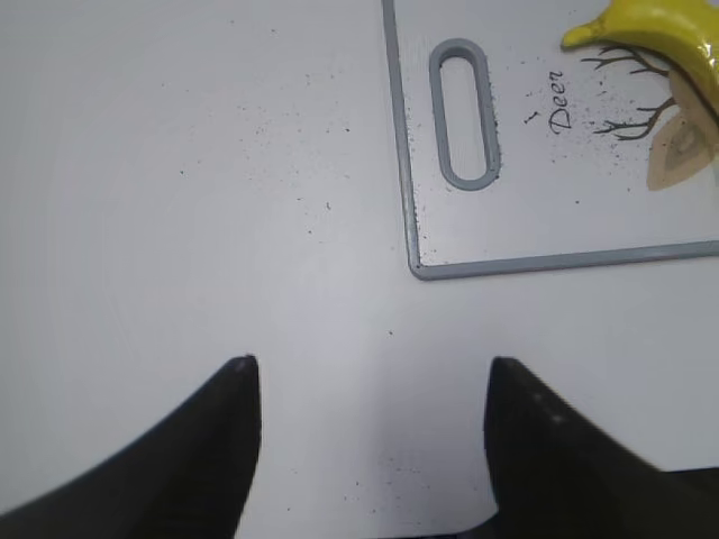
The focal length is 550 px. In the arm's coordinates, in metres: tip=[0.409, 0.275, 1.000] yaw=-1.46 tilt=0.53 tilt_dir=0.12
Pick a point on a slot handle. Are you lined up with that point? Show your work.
Slot handle: pixel (463, 112)
Spot straight below the gripper: (369, 368)
Gap right in the image ≈ 0.064 m
Gap up in the image ≈ 0.173 m
Image right, in the arm's axes = (cos(yaw), sin(yaw)) = (cos(-1.46), sin(-1.46)) = (0.111, -0.994)
Image up, in the arm's axes = (-sin(yaw), cos(yaw)) = (0.994, 0.111)
Move = gap right × image right + gap up × image up = 0.064 × (0.111, -0.994) + 0.173 × (0.994, 0.111) = (0.179, -0.044) m
New position = tip + move = (0.409, 0.275) + (0.179, -0.044) = (0.588, 0.231) m
Distance to move = √(0.179² + (-0.044)²) = 0.184 m
Lined up (within 0.02 m)? 0.184 ≥ 0.02, so no
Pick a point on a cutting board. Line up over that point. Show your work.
Cutting board: pixel (528, 191)
Spot straight below the gripper: (369, 368)
Gap right in the image ≈ 0.104 m
Gap up in the image ≈ 0.116 m
Image right, in the arm's axes = (cos(yaw), sin(yaw)) = (cos(-1.46), sin(-1.46)) = (0.111, -0.994)
Image up, in the arm's axes = (-sin(yaw), cos(yaw)) = (0.994, 0.111)
Move = gap right × image right + gap up × image up = 0.104 × (0.111, -0.994) + 0.116 × (0.994, 0.111) = (0.127, -0.090) m
New position = tip + move = (0.409, 0.275) + (0.127, -0.090) = (0.536, 0.185) m
Distance to move = √(0.127² + (-0.090)²) = 0.156 m
Lined up to begin with (within 0.02 m)? 0.156 ≥ 0.02, so no
